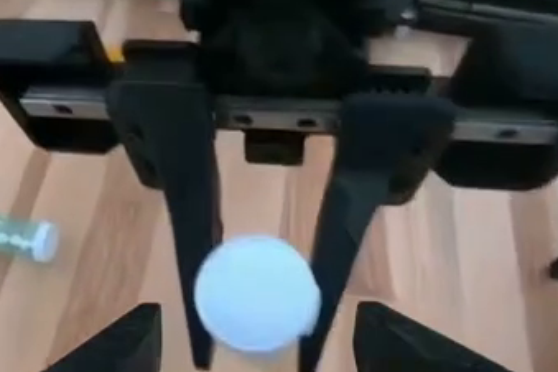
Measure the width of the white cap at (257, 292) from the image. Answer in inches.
1 in

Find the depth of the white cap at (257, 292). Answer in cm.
12 cm

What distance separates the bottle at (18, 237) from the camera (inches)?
14 in

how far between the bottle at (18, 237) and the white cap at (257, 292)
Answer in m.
0.27 m

